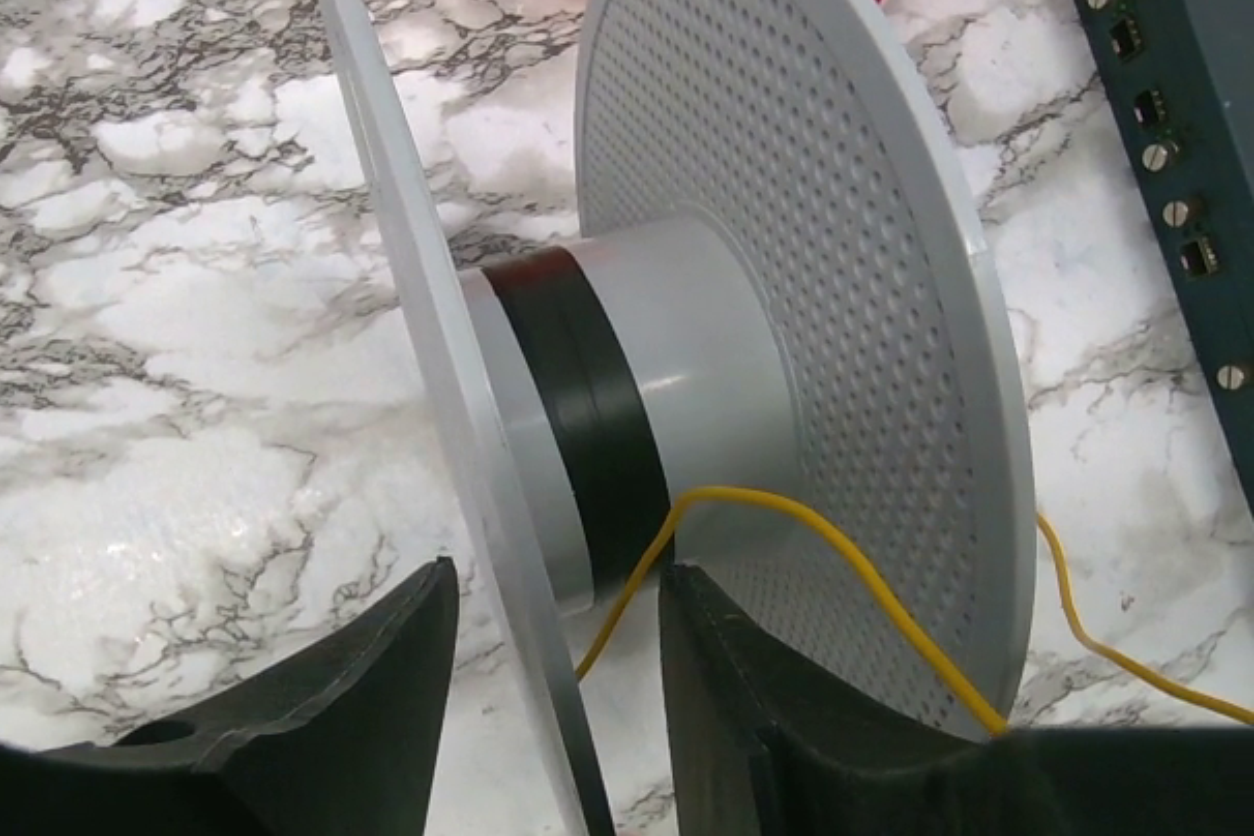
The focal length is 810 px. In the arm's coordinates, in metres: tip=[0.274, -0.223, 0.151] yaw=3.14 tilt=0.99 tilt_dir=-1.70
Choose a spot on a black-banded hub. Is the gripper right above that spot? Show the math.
Black-banded hub: at (652, 375)
Going straight down, the gripper lands at: (557, 587)
Gap right in the picture: about 0.016 m
Gap up in the picture: about 0.039 m
Picture right, in the arm's axes = (cos(yaw), sin(yaw)) = (cos(3.14), sin(3.14)) = (-1.000, 0.002)
Picture up, in the arm's axes = (-sin(yaw), cos(yaw)) = (-0.002, -1.000)
Move = gap right * picture right + gap up * picture up = 0.016 * (-1.000, 0.002) + 0.039 * (-0.002, -1.000) = (-0.016, -0.039) m
Target = tip + move = (0.274, -0.223) + (-0.016, -0.039) = (0.258, -0.262) m
Distance to move = sqrt((-0.016)^2 + (-0.039)^2) = 0.042 m
Lined up (within 0.02 m)? 0.042 >= 0.02, so no
